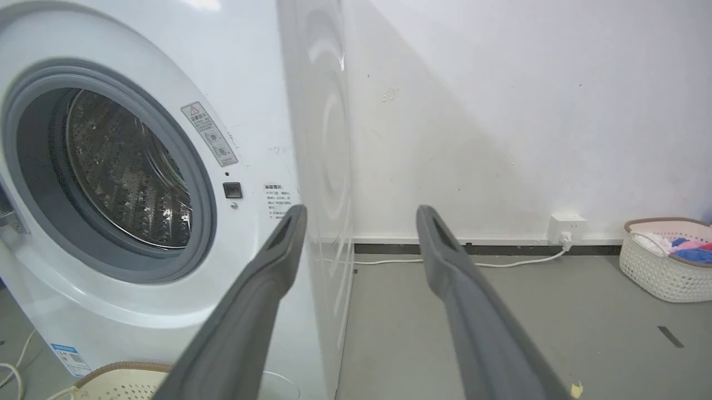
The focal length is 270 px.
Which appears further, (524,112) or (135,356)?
(524,112)

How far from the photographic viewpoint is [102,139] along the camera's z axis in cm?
51.5

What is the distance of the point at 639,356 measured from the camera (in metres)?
0.58

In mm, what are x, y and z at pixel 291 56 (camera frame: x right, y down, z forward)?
(-64, -147, 283)

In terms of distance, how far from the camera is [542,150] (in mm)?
784

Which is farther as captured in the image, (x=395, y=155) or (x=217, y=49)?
(x=395, y=155)

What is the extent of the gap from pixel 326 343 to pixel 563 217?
83.3 centimetres

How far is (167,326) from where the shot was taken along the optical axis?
0.46 m

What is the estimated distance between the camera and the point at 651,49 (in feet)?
2.13

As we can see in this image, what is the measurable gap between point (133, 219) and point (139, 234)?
49 millimetres

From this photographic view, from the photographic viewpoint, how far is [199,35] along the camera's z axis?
264 millimetres

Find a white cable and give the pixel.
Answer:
(502, 265)

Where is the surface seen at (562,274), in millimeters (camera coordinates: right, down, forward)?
(648, 238, 827)

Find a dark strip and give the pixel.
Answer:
(670, 337)

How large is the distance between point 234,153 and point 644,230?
111.8 cm

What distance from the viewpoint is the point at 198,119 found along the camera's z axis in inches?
12.57

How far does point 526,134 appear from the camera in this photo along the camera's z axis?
0.77 meters

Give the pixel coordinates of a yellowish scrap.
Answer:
[576,390]

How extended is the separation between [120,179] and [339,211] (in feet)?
1.47

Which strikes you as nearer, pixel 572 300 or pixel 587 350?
pixel 587 350
